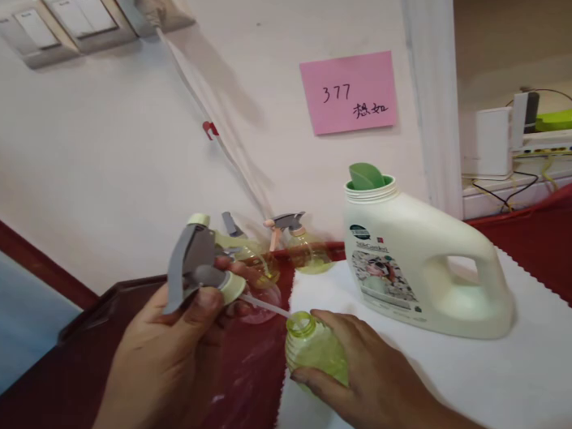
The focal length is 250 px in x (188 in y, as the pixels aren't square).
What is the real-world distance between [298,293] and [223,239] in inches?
11.66

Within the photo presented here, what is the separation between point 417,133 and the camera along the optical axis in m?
0.40

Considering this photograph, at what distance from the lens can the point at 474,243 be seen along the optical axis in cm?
23.3

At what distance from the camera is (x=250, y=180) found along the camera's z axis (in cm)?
48.9

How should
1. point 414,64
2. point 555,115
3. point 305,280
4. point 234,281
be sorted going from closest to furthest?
point 234,281 → point 414,64 → point 305,280 → point 555,115

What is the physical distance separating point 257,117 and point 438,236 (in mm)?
355

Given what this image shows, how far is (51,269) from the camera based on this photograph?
2.309 ft

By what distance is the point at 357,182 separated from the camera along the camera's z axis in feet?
0.85

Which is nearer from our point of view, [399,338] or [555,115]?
[399,338]

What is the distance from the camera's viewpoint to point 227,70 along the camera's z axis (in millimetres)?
373

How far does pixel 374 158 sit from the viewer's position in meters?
0.44

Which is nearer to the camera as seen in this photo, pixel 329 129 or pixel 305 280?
pixel 329 129

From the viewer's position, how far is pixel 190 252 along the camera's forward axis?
20.1 centimetres

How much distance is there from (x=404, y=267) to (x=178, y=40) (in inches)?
19.55

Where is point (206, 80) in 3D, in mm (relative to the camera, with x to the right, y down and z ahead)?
(-120, -268, 384)

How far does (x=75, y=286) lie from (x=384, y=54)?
0.92 metres

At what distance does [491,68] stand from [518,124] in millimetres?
286

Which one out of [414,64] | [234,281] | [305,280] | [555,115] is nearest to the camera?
[234,281]

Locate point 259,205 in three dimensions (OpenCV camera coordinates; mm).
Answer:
(-51, -25, 520)

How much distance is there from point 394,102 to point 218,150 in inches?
12.46

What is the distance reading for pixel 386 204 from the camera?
0.25 metres

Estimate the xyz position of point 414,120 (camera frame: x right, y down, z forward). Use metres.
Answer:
(0.213, -0.207, 0.385)
